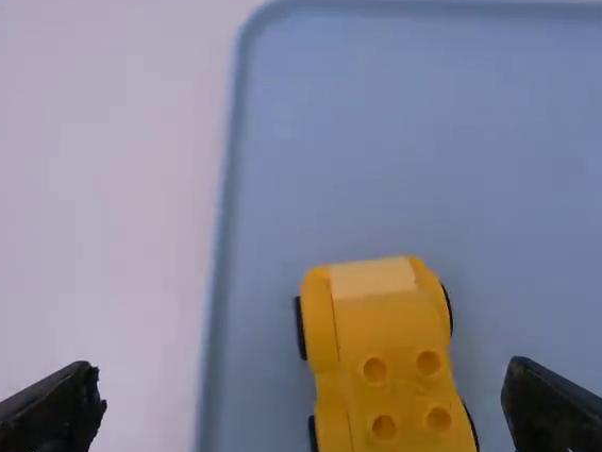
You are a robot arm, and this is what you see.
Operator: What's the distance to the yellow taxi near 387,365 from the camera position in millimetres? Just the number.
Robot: 132
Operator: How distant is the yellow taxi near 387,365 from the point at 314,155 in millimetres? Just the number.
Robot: 119
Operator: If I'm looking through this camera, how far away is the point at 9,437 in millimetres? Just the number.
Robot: 67
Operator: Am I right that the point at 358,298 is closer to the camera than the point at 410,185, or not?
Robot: Yes.
